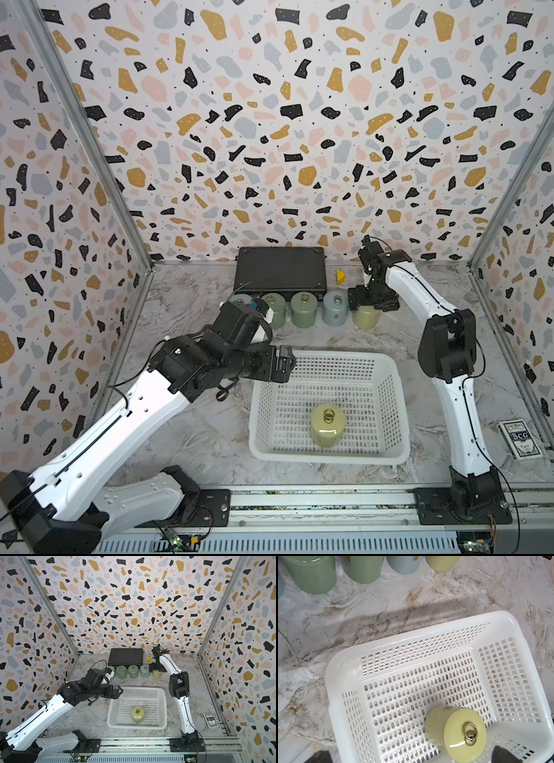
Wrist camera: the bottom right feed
The forward offset of the white basket at (341, 676) from the gripper's fingertips along the tool axis is 129 millimetres.
The side of the gripper that the white basket at (341, 676) is on is the left.
